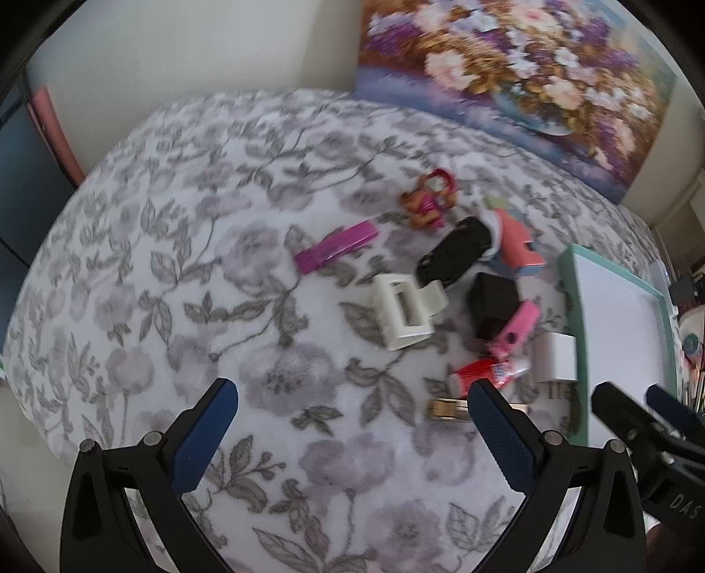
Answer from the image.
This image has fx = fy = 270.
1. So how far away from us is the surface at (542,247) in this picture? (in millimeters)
244 mm
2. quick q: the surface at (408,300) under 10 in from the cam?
yes
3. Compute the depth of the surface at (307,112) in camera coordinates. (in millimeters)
353 mm
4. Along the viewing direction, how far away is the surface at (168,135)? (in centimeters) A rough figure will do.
37 cm
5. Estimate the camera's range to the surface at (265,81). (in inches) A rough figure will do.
17 in
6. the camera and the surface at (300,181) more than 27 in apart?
no
